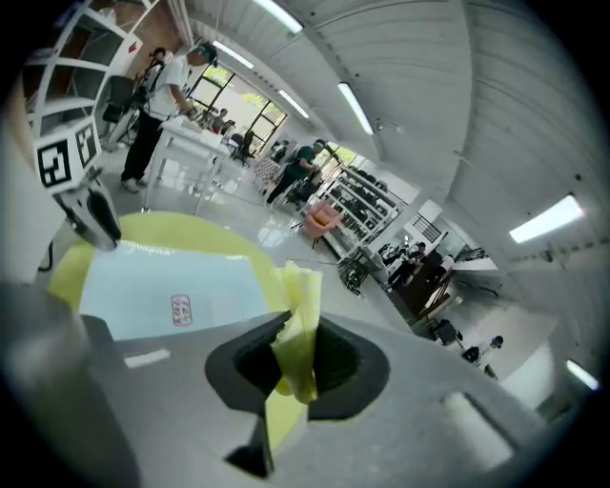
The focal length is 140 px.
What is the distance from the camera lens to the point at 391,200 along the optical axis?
2672mm

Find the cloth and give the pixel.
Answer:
(300,296)

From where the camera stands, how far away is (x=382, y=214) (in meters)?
2.814

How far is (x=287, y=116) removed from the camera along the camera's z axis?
4210mm

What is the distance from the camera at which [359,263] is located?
10.133ft

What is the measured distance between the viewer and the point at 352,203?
3287 millimetres

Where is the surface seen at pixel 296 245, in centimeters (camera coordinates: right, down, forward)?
(-8.2, 8.4, 245.2)

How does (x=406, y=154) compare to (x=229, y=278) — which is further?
(x=406, y=154)

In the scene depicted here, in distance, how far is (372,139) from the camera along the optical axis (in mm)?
2660

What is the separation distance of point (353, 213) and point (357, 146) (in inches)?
92.55

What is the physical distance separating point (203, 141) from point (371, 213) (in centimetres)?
327.7

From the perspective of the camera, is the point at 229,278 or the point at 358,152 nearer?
the point at 229,278

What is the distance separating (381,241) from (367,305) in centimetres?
144.7

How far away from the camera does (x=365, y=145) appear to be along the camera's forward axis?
3.380m

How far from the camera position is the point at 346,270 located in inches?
109.01

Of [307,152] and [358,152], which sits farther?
[358,152]

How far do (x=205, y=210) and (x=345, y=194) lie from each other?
321.6 centimetres

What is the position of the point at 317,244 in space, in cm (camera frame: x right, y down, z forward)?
(35.6, 8.8, 315.1)
